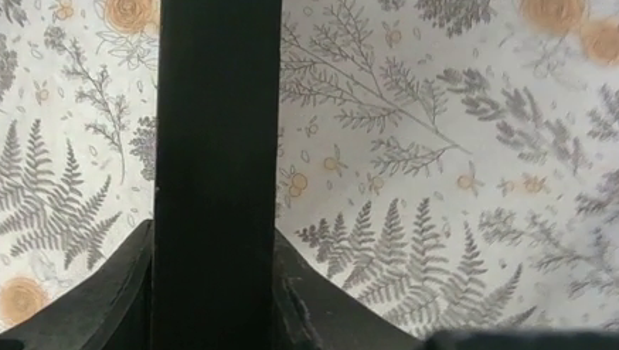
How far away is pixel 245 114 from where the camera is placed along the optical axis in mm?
109

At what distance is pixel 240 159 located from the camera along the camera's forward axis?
109 mm

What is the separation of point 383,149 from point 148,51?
0.18 meters

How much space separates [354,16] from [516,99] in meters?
0.12

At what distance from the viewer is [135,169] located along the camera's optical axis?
434 millimetres

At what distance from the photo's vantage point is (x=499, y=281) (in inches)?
16.68

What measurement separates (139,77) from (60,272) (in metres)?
0.16

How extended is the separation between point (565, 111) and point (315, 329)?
382mm

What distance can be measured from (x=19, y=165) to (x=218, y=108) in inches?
15.28

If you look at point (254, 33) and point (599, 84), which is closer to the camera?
point (254, 33)

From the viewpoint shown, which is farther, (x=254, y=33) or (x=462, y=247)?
(x=462, y=247)

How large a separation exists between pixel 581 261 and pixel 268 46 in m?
0.37

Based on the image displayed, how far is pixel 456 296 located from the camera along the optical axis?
425mm

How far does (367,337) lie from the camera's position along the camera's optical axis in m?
0.08

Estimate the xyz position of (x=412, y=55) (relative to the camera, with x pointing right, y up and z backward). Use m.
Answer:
(0.067, 0.080, -0.426)

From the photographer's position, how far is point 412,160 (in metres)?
0.43

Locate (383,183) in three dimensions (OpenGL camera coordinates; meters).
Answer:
(0.047, -0.005, -0.427)

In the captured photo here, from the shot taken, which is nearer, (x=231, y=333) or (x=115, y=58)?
(x=231, y=333)

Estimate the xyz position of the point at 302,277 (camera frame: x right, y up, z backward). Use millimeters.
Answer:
(-2, -17, -104)

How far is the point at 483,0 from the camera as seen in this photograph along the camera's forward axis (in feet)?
1.39

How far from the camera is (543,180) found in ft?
1.39
